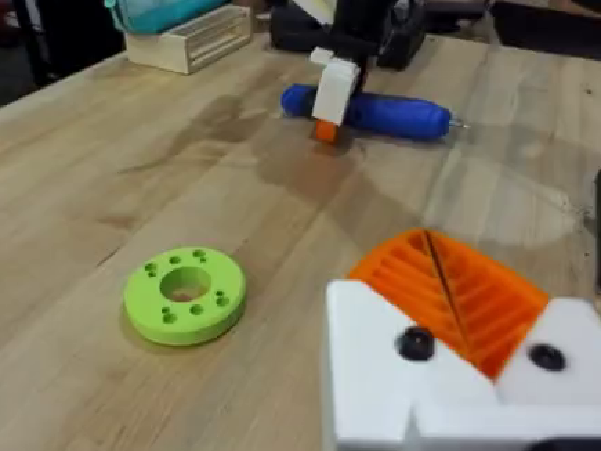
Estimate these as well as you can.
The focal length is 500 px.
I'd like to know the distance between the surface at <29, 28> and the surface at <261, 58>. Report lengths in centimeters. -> 210.6
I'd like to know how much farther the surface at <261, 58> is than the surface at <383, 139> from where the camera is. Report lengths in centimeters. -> 20.0
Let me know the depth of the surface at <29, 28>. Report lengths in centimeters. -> 238.7
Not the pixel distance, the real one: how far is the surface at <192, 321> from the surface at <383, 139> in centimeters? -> 35.5
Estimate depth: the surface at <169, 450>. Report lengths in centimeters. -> 29.4
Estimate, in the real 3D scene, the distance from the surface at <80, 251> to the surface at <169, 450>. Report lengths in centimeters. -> 20.7
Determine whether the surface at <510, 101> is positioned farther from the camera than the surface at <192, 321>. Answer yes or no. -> yes
